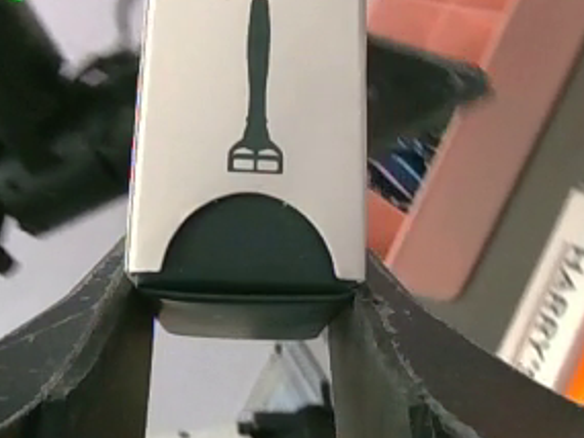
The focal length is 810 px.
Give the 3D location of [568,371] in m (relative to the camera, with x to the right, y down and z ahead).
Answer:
(0.172, 0.094, 0.517)

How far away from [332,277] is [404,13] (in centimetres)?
69.5

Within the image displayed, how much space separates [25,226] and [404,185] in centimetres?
38.8

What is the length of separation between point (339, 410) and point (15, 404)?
70 mm

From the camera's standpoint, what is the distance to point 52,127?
1.093ft

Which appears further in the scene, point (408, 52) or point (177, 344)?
point (177, 344)

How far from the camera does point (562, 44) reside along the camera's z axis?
0.627 meters

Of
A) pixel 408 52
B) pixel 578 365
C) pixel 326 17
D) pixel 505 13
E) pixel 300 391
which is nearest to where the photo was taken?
pixel 326 17

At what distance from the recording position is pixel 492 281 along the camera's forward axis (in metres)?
0.646

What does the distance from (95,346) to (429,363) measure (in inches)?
1.48

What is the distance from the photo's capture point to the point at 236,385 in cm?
91.7

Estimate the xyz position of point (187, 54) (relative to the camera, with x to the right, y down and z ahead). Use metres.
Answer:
(-0.015, -0.024, 0.116)

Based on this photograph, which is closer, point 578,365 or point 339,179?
point 339,179

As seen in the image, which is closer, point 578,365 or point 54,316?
point 54,316

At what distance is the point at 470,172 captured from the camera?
24.90 inches

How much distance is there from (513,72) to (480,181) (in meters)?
0.089

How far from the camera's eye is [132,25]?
73.7 cm

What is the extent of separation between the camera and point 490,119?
62.1 centimetres

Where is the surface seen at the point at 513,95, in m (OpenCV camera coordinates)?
(0.172, -0.097, 0.623)

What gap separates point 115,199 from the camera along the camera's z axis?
0.355 meters

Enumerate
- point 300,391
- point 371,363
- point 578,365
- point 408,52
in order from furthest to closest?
point 300,391
point 578,365
point 408,52
point 371,363

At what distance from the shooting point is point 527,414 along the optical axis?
0.244ft
